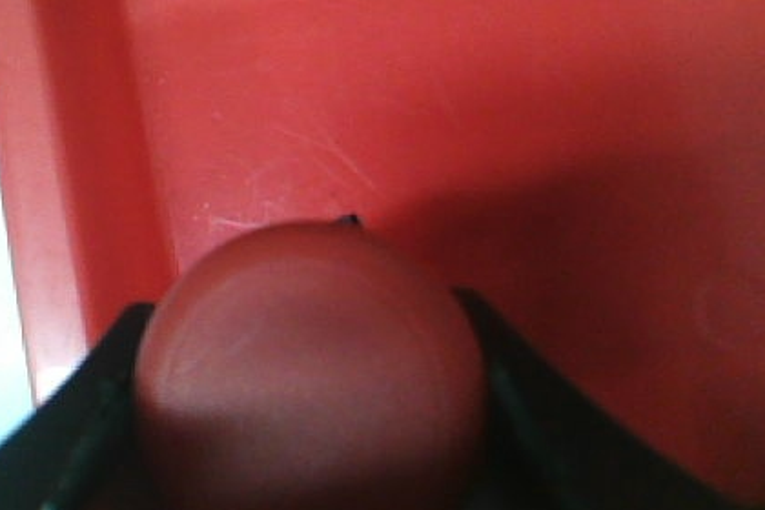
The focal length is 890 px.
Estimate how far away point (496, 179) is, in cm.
19.1
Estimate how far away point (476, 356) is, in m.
0.092
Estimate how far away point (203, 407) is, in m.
0.085
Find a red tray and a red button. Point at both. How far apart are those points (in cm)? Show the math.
Red tray: pixel (592, 73), depth ~ 19.4 cm
Red button: pixel (308, 390), depth ~ 8.5 cm
Gap in the image plane ~ 7.2 cm
Depth gap = 19.4 - 8.5 = 10.9 cm
Distance = sqrt(gap in the image plane**2 + depth gap**2) = sqrt(7.2**2 + 10.9**2) = 13.1 cm
